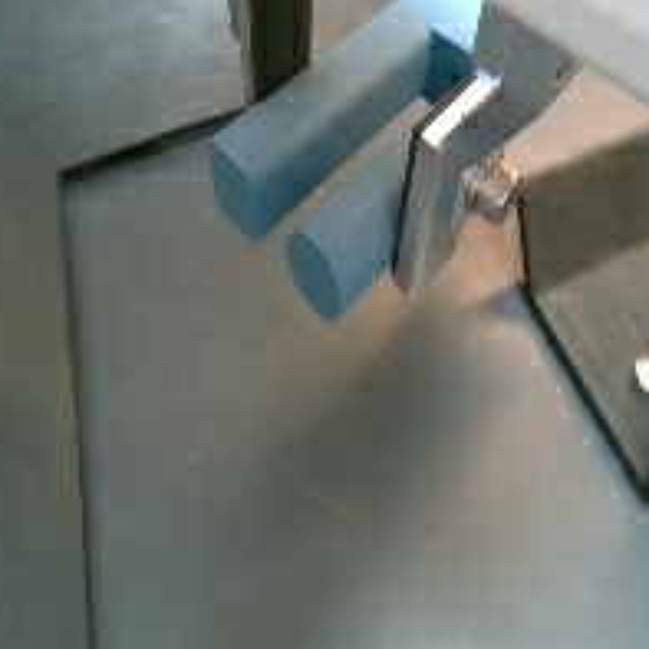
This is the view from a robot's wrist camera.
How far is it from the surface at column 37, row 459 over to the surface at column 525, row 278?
22.2 cm
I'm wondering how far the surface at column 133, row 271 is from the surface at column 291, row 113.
14.0 cm
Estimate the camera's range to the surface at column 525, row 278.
25.2 cm
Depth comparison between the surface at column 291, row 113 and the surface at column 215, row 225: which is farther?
The surface at column 215, row 225
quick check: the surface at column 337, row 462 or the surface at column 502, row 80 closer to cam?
The surface at column 502, row 80
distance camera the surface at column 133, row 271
25.6 cm
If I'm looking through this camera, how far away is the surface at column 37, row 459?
19.5 cm
